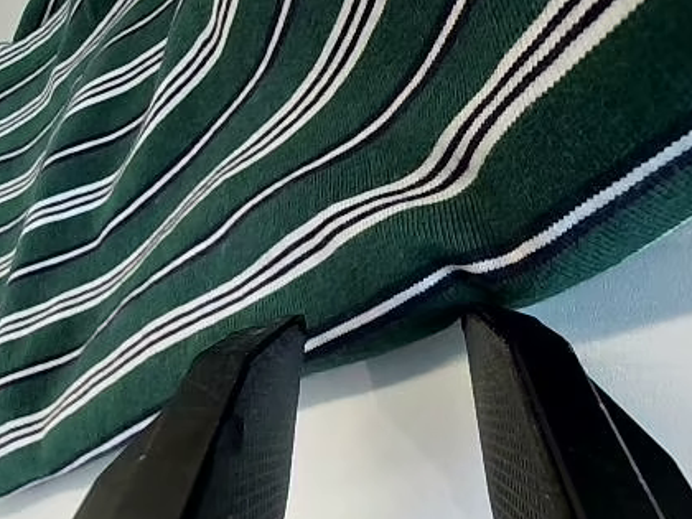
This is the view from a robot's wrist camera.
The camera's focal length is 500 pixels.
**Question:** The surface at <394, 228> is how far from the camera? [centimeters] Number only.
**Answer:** 10.5

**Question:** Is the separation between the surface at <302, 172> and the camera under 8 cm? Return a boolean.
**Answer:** False

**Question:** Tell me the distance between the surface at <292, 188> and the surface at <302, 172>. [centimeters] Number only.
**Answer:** 0.5

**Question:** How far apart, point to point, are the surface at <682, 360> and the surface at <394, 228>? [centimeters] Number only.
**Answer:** 5.8

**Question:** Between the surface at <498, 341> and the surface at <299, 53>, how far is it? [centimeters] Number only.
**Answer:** 10.9

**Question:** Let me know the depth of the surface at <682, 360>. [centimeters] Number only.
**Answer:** 8.6

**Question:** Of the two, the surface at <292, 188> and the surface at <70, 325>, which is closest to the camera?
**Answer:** surface at <292, 188>

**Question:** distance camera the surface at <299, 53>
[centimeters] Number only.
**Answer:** 14.8

